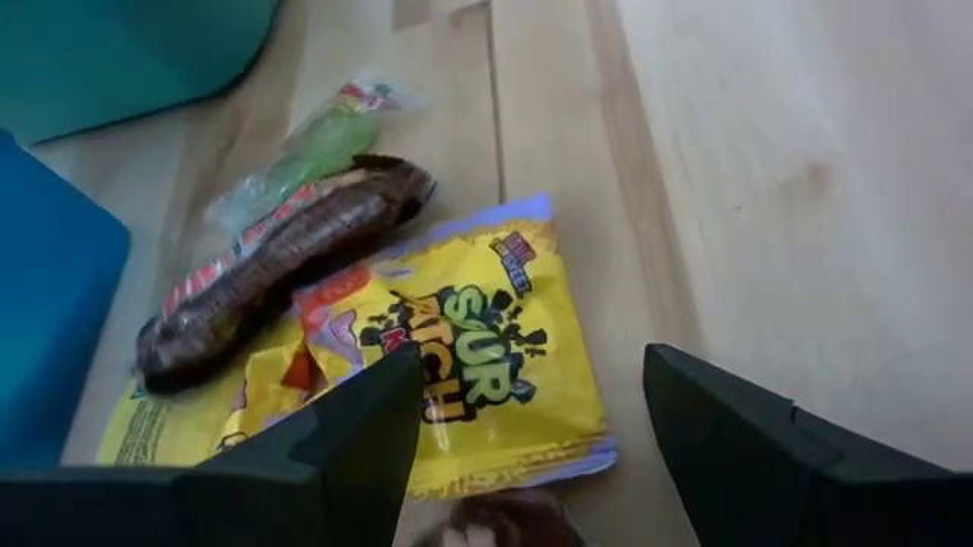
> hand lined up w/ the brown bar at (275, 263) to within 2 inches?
no
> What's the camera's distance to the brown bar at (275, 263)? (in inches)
5.2 inches
